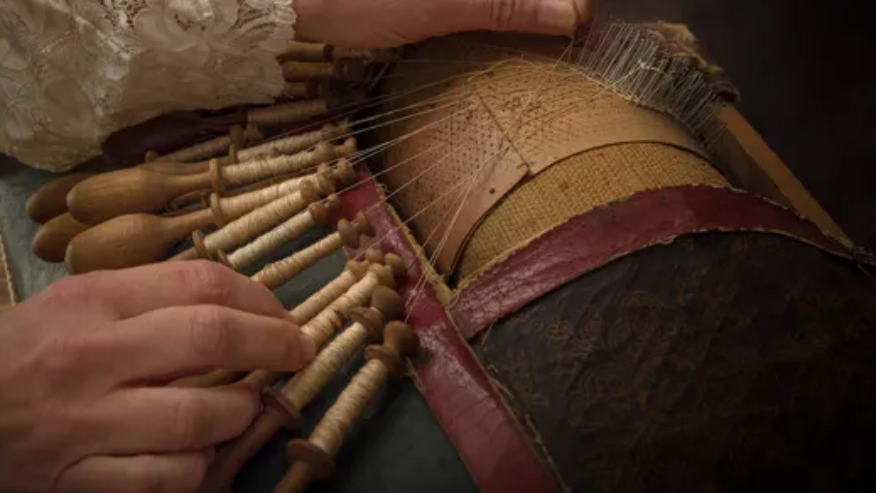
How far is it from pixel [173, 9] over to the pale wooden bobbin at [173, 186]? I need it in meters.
Approximately 0.063 meters
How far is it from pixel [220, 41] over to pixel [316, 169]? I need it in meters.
Approximately 0.058 meters
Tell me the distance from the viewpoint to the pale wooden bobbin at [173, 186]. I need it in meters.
Approximately 0.384 meters
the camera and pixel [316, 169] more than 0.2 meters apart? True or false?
True
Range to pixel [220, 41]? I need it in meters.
Approximately 0.382 meters
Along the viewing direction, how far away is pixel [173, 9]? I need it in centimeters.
Approximately 37.7 centimeters
